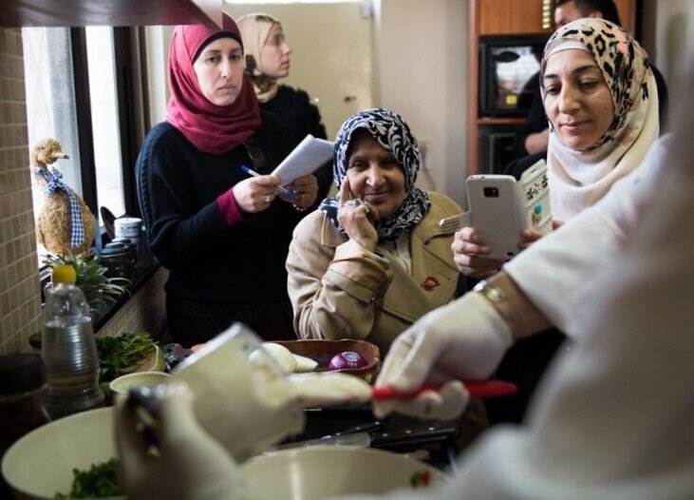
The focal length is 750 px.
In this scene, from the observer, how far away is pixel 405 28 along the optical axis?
13.3ft

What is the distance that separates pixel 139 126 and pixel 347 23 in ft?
4.36

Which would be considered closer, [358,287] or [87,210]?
[358,287]

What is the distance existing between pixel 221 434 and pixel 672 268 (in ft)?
1.51

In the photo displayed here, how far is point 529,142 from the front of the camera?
3137 millimetres

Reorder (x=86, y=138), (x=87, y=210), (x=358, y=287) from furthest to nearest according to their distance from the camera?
(x=86, y=138) > (x=87, y=210) > (x=358, y=287)

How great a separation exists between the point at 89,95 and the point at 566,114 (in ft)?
5.96

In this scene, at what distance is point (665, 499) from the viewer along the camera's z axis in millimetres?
451

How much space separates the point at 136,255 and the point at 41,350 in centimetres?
147

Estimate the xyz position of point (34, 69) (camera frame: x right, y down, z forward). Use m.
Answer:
(-0.97, -0.56, 2.32)

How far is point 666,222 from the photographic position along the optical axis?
1.52 feet

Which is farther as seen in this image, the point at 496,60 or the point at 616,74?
the point at 496,60

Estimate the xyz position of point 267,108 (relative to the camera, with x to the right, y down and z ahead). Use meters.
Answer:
(-0.34, -0.60, 3.22)

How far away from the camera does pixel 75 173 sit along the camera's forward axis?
272 cm

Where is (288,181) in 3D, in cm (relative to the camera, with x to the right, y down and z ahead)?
(-18, -22, 236)

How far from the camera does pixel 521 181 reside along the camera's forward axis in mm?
1508

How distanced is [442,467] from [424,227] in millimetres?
1028

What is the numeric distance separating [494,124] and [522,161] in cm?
170

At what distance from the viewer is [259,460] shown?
35.9 inches

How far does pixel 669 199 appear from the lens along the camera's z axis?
47 cm

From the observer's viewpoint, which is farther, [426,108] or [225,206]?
[426,108]

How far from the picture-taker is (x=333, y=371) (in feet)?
4.72

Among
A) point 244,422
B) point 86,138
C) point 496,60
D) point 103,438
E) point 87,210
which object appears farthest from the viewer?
point 496,60
